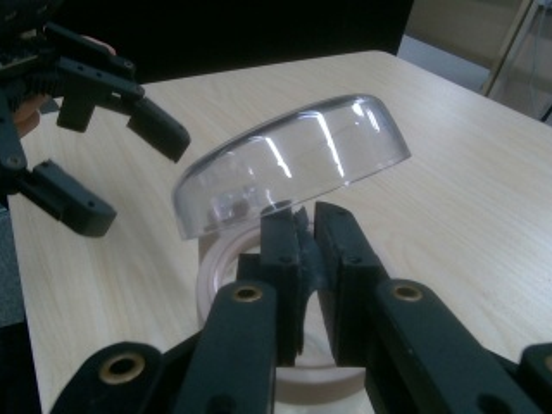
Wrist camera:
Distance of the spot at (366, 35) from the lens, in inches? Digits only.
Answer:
49.5
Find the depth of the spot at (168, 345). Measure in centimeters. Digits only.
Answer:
21.9
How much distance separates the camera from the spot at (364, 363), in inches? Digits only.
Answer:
3.1
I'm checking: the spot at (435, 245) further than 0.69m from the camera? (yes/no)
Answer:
No
